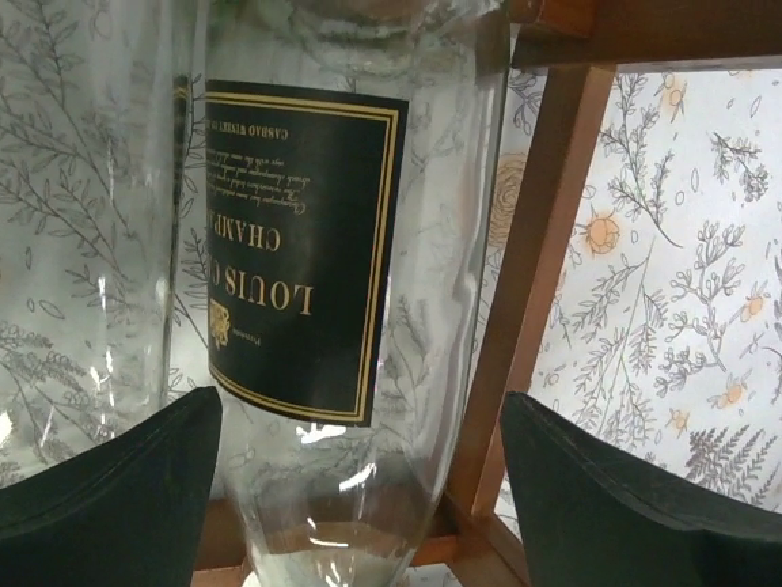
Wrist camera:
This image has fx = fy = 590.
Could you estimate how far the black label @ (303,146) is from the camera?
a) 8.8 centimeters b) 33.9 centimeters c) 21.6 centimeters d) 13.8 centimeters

d) 13.8 centimeters

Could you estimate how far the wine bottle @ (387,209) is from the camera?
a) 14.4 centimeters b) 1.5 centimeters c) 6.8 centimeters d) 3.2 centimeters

a) 14.4 centimeters

